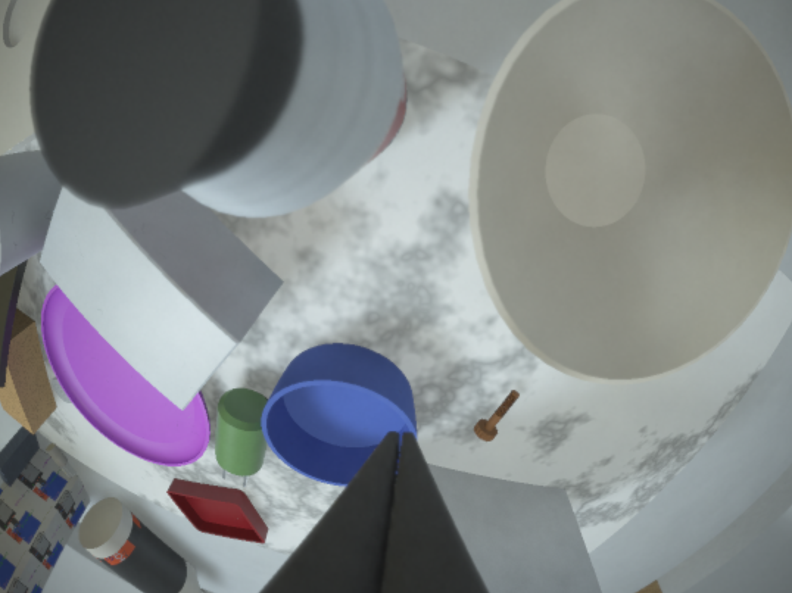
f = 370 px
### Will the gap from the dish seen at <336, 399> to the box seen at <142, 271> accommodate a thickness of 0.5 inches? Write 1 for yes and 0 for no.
1

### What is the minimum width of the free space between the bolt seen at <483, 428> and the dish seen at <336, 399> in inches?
1.2 inches

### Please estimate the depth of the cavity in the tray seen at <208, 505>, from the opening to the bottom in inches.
0.4 inches

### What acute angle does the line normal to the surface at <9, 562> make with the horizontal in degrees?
0 deg

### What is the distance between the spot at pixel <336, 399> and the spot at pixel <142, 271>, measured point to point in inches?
4.1 inches

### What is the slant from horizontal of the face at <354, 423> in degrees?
0 deg

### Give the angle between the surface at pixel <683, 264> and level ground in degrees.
56 deg

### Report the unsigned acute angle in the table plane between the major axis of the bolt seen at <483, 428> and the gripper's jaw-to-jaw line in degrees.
62 deg

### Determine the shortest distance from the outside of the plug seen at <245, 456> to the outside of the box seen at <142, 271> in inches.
0.8 inches

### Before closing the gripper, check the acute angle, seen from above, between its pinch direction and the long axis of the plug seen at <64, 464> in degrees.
78 deg

